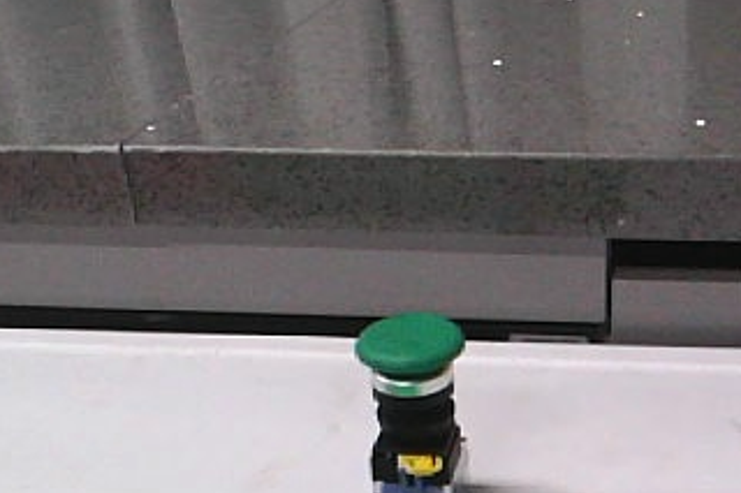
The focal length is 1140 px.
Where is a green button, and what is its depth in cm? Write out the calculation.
Pixel: (408, 348)
Edge pixels: (357, 346), (461, 346)
Apparent size = 461 - 357 = 104 px
Real size ≈ 3.6 cm
Distance from the camera = focal length * real size / apparent size = 1140 * 3.6 / 104 = 39.5 cm
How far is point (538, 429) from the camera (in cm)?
48.6
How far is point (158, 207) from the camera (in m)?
0.536
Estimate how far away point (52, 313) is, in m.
0.592
